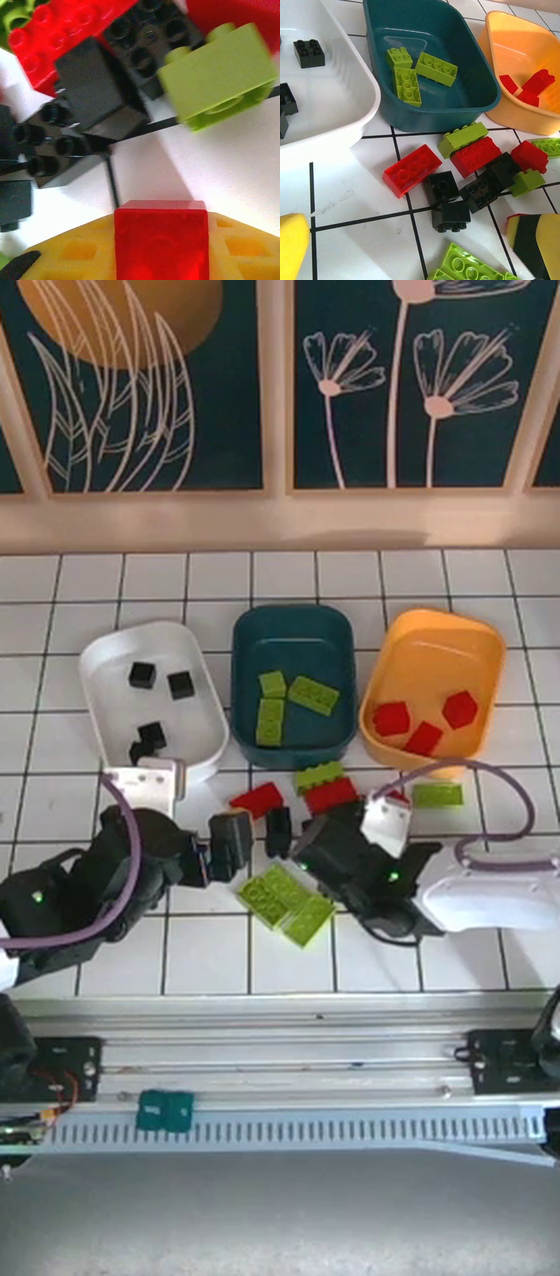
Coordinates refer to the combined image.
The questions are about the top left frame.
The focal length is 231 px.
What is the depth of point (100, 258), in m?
0.061
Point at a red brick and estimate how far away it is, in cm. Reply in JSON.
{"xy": [161, 230], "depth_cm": 7.1}
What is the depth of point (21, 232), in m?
0.122
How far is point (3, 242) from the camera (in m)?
0.125
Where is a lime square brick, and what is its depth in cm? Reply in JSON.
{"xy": [219, 72], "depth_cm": 7.0}
